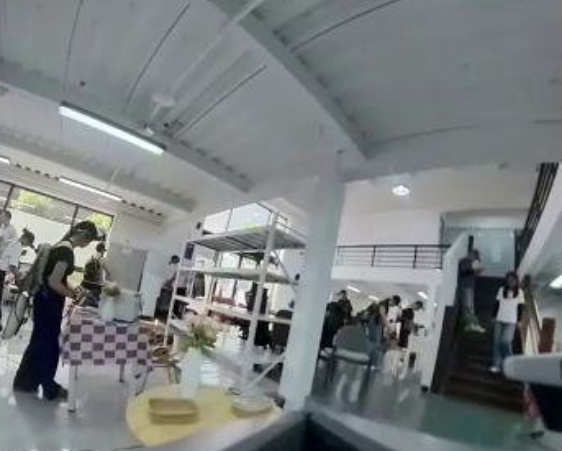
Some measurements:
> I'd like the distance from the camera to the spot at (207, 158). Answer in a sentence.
It's about 338 cm away.
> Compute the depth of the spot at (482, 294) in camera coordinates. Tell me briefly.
Roughly 406 cm.
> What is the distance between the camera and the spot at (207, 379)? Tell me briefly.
237 cm from the camera.
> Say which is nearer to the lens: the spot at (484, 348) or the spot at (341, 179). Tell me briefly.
The spot at (341, 179), it seems.
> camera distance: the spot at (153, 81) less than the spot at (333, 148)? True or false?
True.
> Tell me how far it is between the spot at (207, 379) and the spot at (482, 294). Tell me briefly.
About 537 cm, straight-line.
